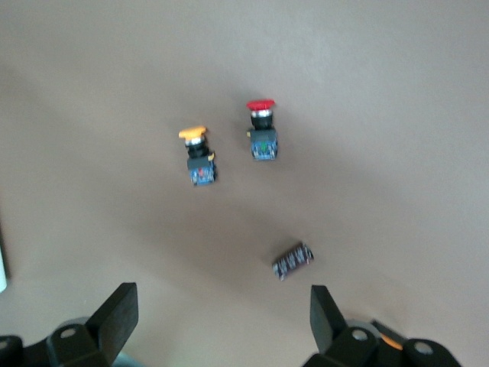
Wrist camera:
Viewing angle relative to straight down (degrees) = 20 deg
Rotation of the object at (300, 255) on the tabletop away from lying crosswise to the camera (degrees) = 42 deg
